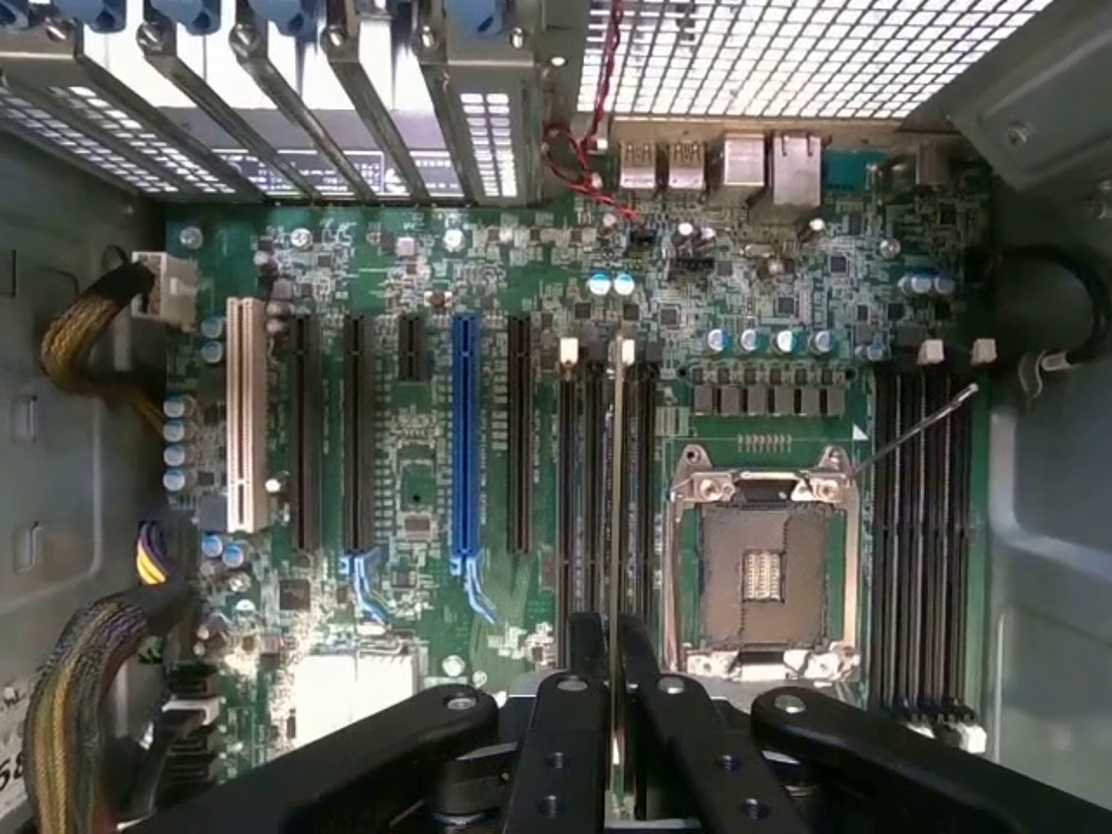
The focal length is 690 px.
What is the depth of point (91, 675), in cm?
18.1
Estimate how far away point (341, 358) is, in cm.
26.2
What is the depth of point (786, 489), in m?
0.27
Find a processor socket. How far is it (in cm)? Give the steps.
Position in the image: (760, 565)
Opposite edges: (664, 560), (859, 563)
Span in the image = √((859 - 664)² + (563 - 560)²) = 195 px
True span ≈ 7.7 cm
Depth = focal length · true span / span in the image = 690 · 7.7 / 195 = 27.2 cm
